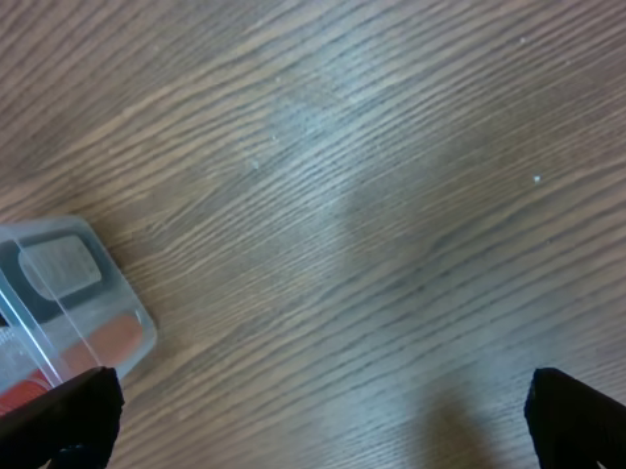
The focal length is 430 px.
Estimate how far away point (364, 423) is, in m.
0.30
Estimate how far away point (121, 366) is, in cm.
26.1
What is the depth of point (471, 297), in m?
0.27
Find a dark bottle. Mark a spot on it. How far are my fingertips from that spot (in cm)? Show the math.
Where the fingertips would meet: pixel (316, 392), depth ≈ 9.5 cm
Dark bottle: pixel (56, 268), depth ≈ 25.2 cm
Forward = object depth − fingertip depth = 25.2 − 9.5 = 15.7 cm
Right of the fingertips ≈ -15.5 cm
Down from the fingertips ≈ -1.5 cm
Straight-line distance = √(forward² + right² + down²) = √(15.7² + (-15.5)² + (-1.5)²) = 22.1 cm
